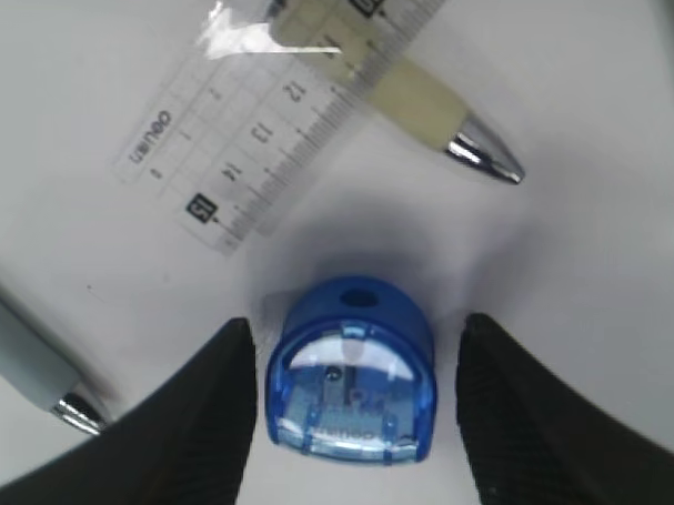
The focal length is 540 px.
Operator: The translucent blue pencil sharpener: how far above or below the gripper axis, as the wrist camera sees it? In centimetres, please.
Robot: 0.3 cm down
Operator: How far off is the translucent blue pencil sharpener from whoever took this picture? In centimetres, please.
Robot: 11.3 cm
